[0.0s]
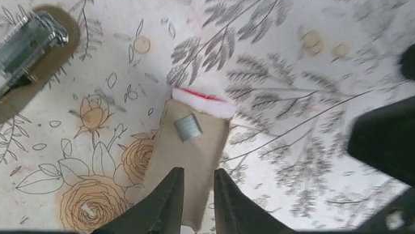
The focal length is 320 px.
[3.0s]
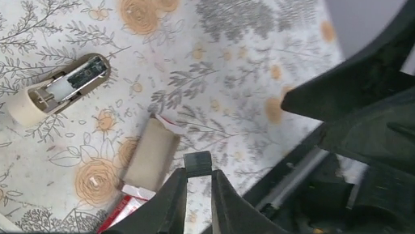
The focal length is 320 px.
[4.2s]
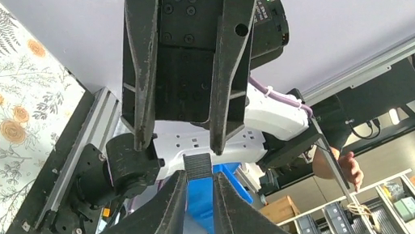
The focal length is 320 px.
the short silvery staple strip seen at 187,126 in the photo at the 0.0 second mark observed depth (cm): 17.8
